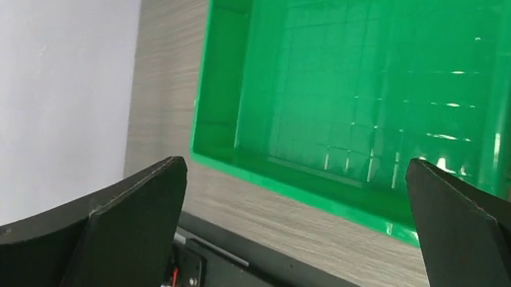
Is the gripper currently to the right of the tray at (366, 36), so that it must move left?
no
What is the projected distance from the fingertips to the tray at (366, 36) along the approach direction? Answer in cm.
Around 21.7 centimeters forward.
